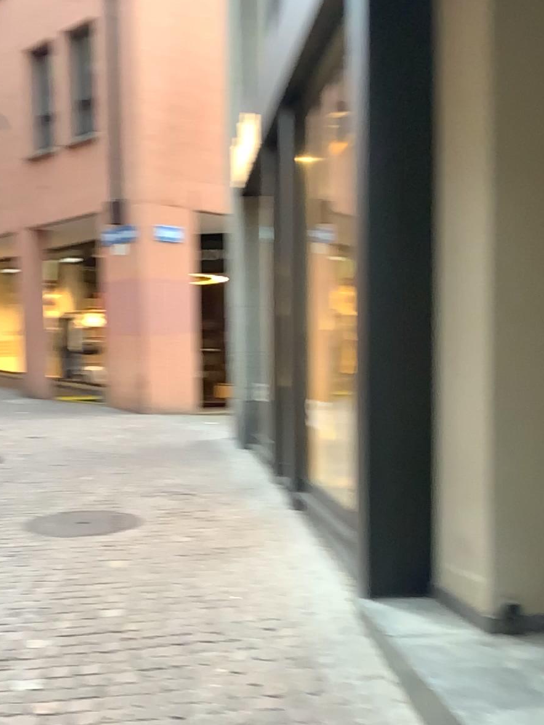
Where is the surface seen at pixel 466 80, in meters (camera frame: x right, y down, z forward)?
(0.70, -1.01, 3.64)

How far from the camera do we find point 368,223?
4034 mm

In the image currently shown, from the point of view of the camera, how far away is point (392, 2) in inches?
159

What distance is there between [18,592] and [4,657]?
32.2 inches

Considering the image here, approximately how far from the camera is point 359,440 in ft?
13.3

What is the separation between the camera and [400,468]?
3.99m

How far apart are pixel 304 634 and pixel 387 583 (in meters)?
0.48

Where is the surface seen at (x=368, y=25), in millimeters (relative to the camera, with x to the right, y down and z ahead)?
(389, -1357, 4071)

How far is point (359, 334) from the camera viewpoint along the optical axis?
4.06 meters

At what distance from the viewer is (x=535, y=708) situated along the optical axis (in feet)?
8.66

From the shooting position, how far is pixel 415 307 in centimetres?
402

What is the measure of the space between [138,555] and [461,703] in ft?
8.17

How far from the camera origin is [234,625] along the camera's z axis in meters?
3.85

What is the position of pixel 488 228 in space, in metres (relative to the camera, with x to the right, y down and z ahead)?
(0.77, -0.47, 3.52)

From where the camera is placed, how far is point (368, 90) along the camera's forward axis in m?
4.08
